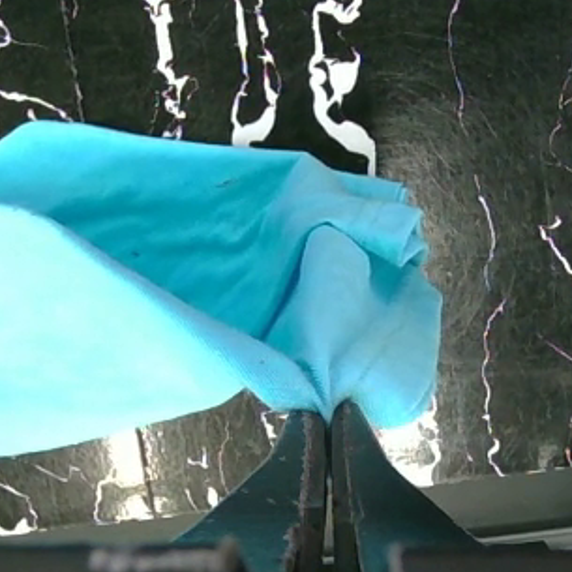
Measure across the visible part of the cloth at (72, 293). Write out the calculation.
Real span ~ 14.0 cm
Endpoints: (51, 122), (91, 438)
Apparent span = sqrt((91 - 51)**2 + (438 - 122)**2) = 319 px
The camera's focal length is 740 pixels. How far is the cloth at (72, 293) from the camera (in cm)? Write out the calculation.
Distance = focal length * real span / apparent span = 740 * 14.0 / 319 = 32.5 cm
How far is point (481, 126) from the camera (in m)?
0.334
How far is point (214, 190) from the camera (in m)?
0.324
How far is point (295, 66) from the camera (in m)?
0.329
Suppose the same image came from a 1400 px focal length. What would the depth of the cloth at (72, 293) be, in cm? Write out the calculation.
Distance = focal length * real span / apparent span = 1400 * 14.0 / 319 = 61.4 cm
